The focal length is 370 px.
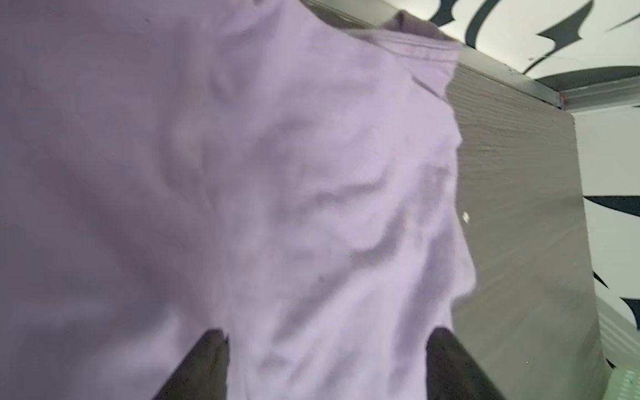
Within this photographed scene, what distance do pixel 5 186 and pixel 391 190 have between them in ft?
0.498

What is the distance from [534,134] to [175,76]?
398 millimetres

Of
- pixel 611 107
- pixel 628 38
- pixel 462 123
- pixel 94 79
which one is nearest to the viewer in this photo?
pixel 94 79

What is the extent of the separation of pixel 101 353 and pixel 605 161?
0.691 m

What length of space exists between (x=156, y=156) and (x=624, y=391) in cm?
66.2

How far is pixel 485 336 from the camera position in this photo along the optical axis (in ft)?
0.927

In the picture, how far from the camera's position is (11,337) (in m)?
0.095

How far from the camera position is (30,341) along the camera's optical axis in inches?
3.82

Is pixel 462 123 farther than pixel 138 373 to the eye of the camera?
Yes

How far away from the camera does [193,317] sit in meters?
0.126

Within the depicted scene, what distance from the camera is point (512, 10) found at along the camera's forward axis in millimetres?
285

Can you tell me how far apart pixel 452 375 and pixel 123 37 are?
0.399 ft

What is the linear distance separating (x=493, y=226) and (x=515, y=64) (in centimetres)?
21.6

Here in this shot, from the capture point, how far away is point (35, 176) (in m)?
0.096

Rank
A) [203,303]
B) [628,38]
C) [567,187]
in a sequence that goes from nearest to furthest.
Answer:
[203,303], [628,38], [567,187]

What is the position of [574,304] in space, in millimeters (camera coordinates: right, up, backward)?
(303, -113, -464)

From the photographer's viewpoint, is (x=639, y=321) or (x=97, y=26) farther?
(x=639, y=321)

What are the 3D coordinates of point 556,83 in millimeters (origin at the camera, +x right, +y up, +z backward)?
(340, 158, -515)

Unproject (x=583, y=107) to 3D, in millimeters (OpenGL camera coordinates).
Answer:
(410, 136, -565)

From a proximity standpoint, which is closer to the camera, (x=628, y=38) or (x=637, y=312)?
(x=628, y=38)

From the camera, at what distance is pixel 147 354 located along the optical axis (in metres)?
0.116

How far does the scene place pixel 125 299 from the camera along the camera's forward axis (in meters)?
0.112

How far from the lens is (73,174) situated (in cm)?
10.2
